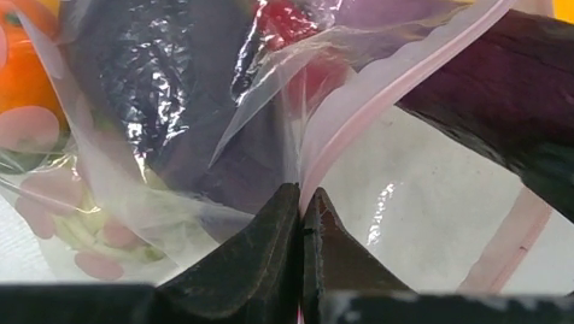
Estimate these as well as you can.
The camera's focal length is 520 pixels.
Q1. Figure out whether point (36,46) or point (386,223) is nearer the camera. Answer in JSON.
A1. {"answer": "point (36,46)"}

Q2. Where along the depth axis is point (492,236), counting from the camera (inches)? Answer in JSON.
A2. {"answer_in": 14.5}

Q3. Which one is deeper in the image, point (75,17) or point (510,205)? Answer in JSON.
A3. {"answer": "point (510,205)"}

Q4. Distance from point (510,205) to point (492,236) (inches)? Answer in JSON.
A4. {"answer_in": 1.1}

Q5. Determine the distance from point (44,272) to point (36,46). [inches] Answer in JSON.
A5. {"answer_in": 7.5}

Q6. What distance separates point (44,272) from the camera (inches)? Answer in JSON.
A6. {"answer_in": 13.0}

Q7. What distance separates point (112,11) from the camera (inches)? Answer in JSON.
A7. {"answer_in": 7.1}

